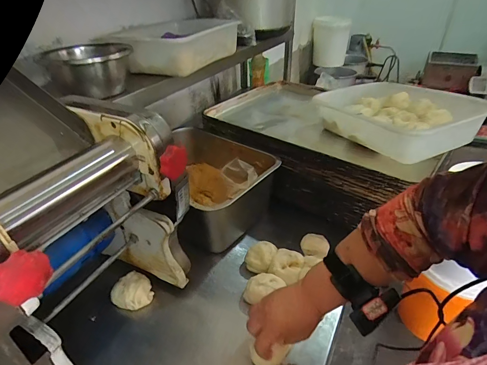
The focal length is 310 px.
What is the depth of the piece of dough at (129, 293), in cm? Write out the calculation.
Opposite edges: (110, 293), (154, 293)
Actual span ≈ 8.4 cm
Apparent span = 154 − 110 = 44 px
Distance from the camera = focal length × actual span / apparent span = 310 × 8.4 / 44 = 59.2 cm
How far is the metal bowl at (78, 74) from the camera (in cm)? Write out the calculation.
Opposite edges: (37, 60), (128, 60)
Actual span ≈ 20.2 cm
Apparent span = 128 − 37 = 91 px
Distance from the camera = focal length × actual span / apparent span = 310 × 20.2 / 91 = 68.8 cm
